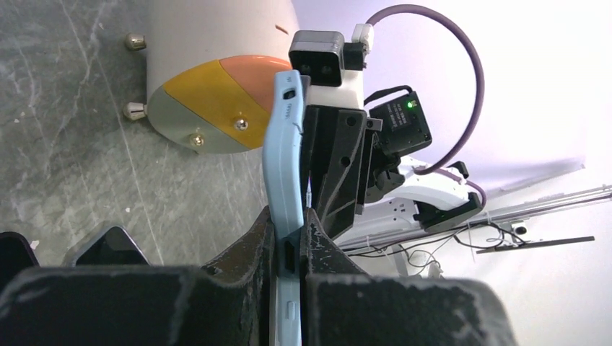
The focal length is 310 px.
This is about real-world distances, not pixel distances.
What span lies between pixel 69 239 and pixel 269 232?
313 mm

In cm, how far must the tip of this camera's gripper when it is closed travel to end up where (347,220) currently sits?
13.3

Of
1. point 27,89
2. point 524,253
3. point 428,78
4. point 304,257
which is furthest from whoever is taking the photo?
point 524,253

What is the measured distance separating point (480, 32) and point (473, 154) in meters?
0.330

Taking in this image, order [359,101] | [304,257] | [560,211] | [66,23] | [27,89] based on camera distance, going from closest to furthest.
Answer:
1. [304,257]
2. [359,101]
3. [27,89]
4. [66,23]
5. [560,211]

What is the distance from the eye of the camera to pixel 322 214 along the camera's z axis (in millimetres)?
223

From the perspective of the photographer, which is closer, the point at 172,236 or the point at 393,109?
the point at 393,109

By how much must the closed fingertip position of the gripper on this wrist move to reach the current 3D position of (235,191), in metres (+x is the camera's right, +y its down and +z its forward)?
(-0.143, 0.018, 0.520)

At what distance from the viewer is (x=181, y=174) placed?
0.515 m

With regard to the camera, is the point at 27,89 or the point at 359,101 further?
the point at 27,89

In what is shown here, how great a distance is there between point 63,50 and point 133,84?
0.102m

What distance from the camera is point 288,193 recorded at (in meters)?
0.114

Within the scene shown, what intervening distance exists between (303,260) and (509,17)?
0.869m

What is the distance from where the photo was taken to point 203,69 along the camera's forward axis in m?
0.361

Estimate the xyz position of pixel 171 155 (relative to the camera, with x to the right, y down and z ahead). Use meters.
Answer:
(-0.216, -0.032, 0.502)

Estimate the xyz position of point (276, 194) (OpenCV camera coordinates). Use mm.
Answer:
(-10, 7, 114)

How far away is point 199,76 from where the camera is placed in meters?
0.366

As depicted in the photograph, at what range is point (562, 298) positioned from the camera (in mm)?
1203

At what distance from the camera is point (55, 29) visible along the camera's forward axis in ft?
1.206

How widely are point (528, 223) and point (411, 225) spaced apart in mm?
548

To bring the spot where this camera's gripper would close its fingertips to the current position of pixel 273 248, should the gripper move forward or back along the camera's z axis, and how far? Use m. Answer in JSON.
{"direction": "back", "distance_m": 0.057}

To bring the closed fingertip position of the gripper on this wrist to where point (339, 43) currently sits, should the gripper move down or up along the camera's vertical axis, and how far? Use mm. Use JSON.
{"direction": "up", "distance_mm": 119}

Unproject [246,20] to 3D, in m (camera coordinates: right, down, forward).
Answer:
(-0.072, -0.189, 0.379)

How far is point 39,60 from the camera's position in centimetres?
33.9

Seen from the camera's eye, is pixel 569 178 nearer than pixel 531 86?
No

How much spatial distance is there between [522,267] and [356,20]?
3.585ft

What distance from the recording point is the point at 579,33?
719 mm
